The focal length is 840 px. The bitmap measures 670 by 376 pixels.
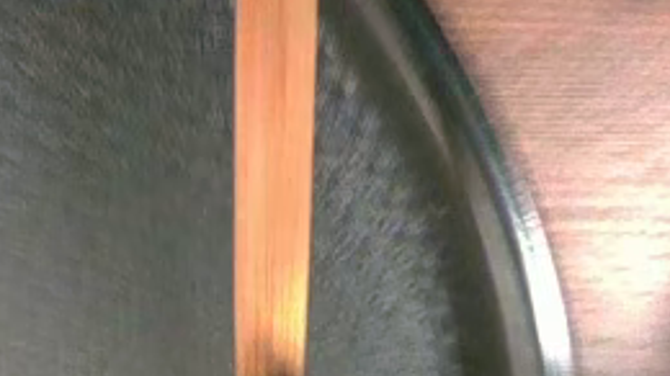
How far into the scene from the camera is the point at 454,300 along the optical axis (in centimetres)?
14.9

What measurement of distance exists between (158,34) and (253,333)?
0.191 ft

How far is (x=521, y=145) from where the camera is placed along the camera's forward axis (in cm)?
13.8

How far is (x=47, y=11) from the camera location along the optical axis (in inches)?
4.92

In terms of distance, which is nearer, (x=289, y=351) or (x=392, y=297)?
(x=289, y=351)

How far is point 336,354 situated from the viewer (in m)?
0.156

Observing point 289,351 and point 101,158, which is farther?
point 101,158

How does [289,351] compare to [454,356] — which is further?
[454,356]

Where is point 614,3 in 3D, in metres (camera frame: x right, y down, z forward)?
(0.041, -0.028, 0.127)

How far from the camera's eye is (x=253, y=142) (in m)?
0.087

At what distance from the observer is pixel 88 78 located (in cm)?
13.0

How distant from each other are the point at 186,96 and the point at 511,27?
0.169ft

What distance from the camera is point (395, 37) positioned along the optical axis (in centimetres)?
12.6

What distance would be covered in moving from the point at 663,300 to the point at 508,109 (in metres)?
0.047

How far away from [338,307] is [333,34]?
51 mm

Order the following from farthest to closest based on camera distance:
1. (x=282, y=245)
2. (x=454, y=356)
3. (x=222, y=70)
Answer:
(x=454, y=356) → (x=222, y=70) → (x=282, y=245)

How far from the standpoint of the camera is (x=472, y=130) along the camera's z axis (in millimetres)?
133

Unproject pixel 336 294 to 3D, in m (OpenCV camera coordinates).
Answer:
(0.000, 0.019, 0.150)

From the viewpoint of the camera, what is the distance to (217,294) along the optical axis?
0.495 feet

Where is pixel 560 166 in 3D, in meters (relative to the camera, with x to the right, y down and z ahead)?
(0.036, -0.004, 0.140)

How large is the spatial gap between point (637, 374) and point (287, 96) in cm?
10.5

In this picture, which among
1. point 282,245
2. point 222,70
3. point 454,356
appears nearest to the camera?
point 282,245

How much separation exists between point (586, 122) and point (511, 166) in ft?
0.044
